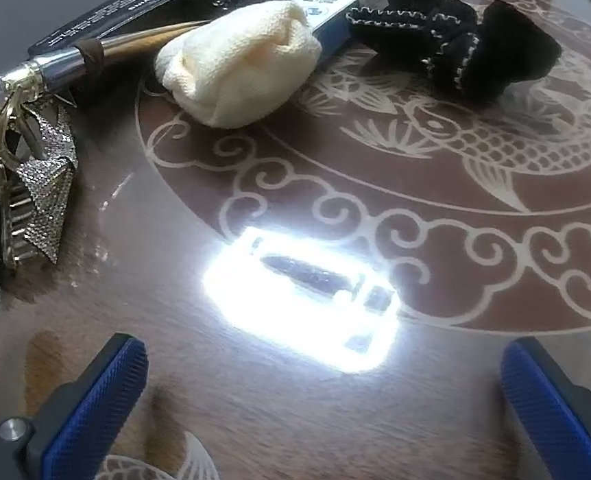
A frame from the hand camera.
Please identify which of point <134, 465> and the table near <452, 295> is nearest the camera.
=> point <134, 465>
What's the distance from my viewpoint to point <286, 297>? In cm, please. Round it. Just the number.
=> 13
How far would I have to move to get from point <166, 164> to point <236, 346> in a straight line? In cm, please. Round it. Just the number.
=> 9
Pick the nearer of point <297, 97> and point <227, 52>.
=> point <227, 52>
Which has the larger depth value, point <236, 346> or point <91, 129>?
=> point <91, 129>
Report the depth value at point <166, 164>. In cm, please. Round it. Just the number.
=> 18
